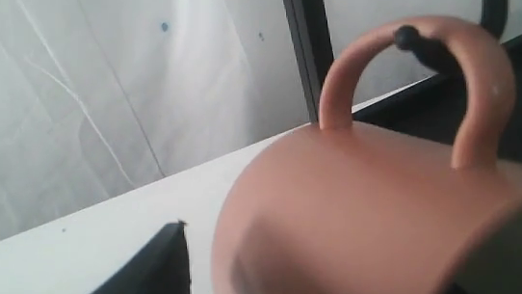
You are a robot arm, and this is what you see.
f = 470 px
Is the rack hook seen at column 406, row 38 less than 1 inch away from the gripper tips or not? Reply YES or NO.
NO
